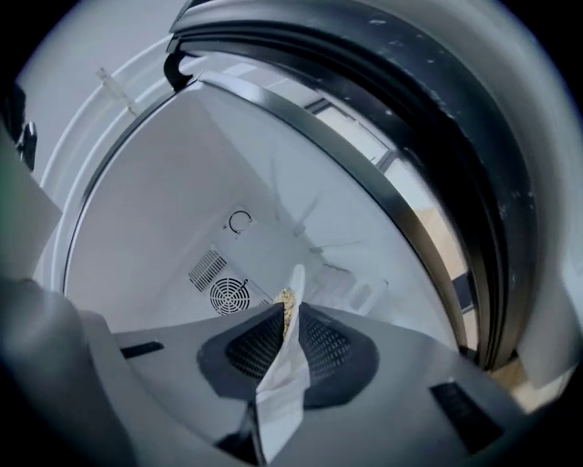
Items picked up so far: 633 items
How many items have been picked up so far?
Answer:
So far, 633 items have been picked up.
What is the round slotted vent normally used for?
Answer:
It lets air pass through.
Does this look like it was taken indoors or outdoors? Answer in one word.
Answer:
Indoors
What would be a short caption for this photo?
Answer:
Gripper holding a pale strip
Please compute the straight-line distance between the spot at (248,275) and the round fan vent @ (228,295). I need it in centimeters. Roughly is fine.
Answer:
6 cm.
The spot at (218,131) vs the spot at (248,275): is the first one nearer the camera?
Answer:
Yes.
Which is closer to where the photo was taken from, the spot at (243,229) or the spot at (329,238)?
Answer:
The spot at (329,238).
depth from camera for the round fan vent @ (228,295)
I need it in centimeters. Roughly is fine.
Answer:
25 cm.
